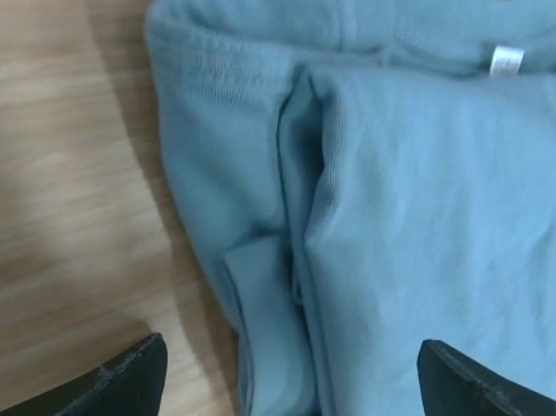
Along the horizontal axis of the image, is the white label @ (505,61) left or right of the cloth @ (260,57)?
Right.
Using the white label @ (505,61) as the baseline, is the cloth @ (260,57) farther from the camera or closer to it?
Closer.
